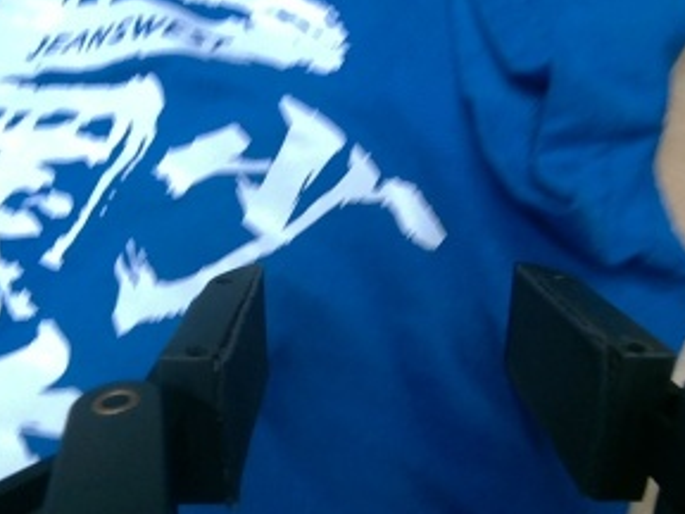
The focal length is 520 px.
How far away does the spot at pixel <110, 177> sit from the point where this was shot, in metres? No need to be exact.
0.13 m
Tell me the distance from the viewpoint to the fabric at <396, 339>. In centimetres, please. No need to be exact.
9 cm
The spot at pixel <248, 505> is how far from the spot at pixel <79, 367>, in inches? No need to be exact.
2 in
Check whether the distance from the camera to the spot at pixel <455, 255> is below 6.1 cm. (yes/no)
no
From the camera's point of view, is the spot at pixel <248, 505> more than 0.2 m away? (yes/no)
no
